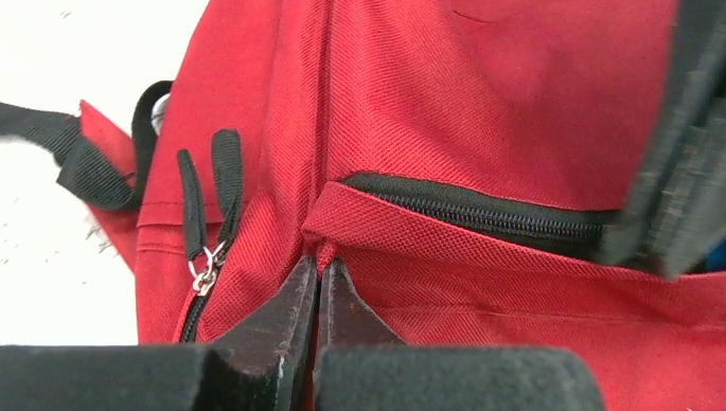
Which has more distance from the camera: pixel (669, 381) or pixel (303, 196)?
Answer: pixel (669, 381)
Which has more distance from the camera: pixel (511, 264) or pixel (471, 314)?
Answer: pixel (471, 314)
